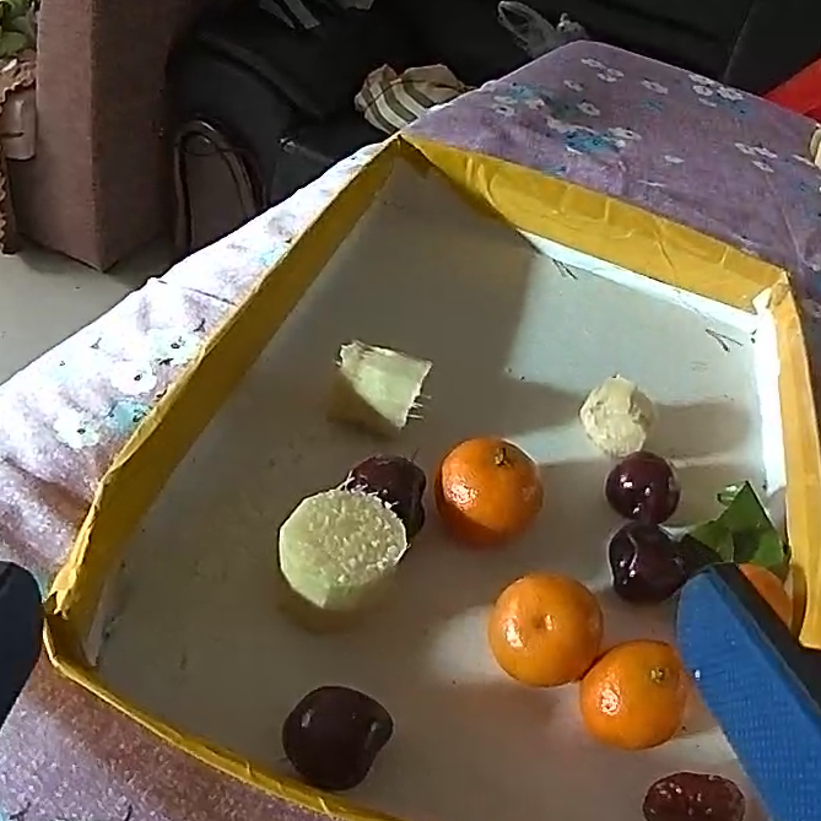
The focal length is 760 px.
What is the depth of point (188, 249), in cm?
162.0
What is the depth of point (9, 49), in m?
1.521
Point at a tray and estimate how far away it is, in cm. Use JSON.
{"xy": [534, 289], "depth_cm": 37.8}
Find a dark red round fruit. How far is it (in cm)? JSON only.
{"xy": [398, 482], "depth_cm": 24.7}
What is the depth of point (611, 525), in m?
0.271
